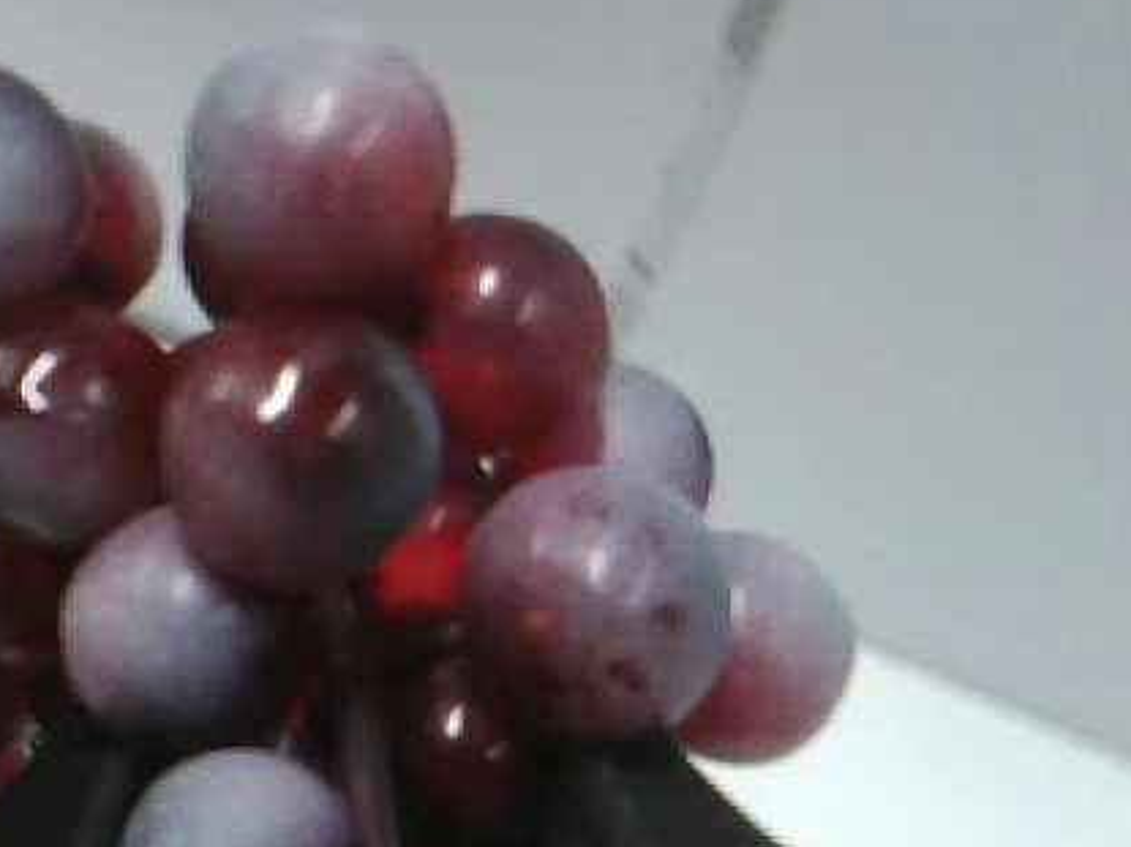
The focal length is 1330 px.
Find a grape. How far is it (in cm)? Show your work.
Position in the image: (595, 619)
Endpoints: (595, 467), (595, 739)
Span in pixels = 739 - 467 = 272 px
Physical span ≈ 2.0 cm
Distance = focal length · physical span / span in pixels = 1330 · 2.0 / 272 = 9.8 cm
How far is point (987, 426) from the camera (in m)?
0.391
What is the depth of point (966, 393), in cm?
38.7
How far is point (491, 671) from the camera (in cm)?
9.9
